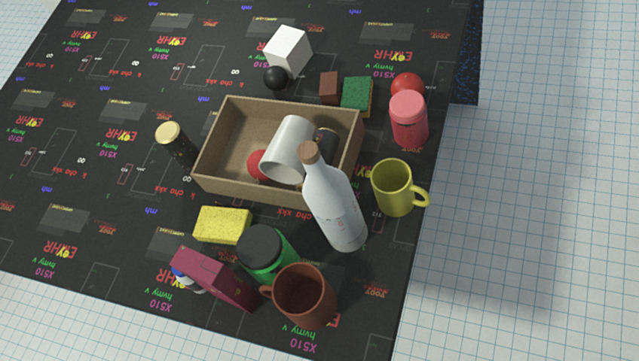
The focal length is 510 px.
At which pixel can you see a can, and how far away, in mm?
[178,144], 1011 mm

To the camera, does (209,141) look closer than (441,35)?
Yes

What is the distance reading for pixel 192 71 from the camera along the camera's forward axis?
4.138 feet

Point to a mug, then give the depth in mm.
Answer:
(303, 295), 914 mm

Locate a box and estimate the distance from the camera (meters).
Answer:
(288,50), 1.114 meters

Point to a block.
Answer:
[329,89]

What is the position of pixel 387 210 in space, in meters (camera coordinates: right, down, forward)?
(0.125, 0.056, 0.934)

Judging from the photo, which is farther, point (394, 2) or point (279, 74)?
point (394, 2)

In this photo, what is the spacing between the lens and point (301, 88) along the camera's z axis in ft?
3.78

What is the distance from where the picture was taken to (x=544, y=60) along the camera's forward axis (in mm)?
1767

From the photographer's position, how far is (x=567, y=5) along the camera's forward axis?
185.6cm

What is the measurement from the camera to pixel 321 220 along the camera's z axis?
826 mm

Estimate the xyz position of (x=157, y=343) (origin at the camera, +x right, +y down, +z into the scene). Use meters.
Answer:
(-0.509, 0.514, 1.603)

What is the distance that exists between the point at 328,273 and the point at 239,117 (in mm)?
432

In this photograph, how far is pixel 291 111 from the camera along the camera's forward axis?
106.7 centimetres

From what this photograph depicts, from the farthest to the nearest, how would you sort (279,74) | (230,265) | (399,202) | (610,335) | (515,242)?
(515,242) > (610,335) > (279,74) > (230,265) > (399,202)

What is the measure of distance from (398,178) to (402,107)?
132 millimetres

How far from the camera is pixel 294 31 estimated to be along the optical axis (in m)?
1.14

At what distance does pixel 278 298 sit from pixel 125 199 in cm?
47.5

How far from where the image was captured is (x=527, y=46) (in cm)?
181.2

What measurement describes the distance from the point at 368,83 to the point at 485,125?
76.5 centimetres
